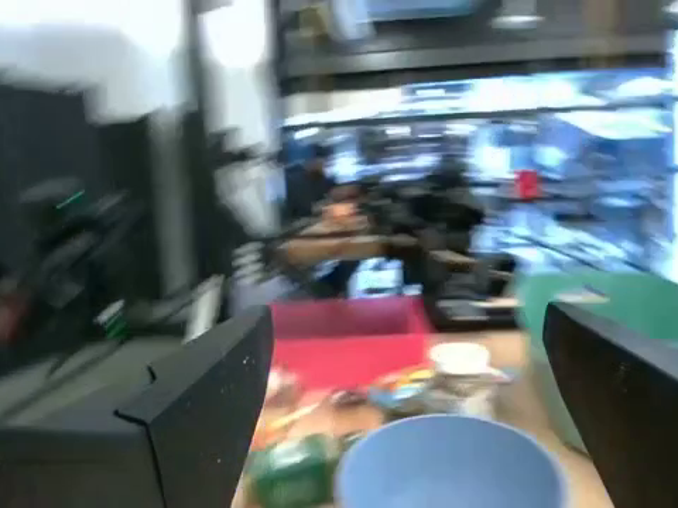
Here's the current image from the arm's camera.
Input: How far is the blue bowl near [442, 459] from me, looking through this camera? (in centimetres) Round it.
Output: I'd estimate 37 cm.
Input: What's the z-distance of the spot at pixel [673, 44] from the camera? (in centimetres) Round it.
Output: Roughly 394 cm from the viewpoint.
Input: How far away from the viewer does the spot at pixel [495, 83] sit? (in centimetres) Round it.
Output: It's roughly 442 cm from the lens.
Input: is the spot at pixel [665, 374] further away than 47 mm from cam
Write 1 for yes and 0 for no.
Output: 1
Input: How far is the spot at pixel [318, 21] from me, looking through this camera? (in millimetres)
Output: That's 4325 mm.
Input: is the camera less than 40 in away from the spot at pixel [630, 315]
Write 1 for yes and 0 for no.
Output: 1
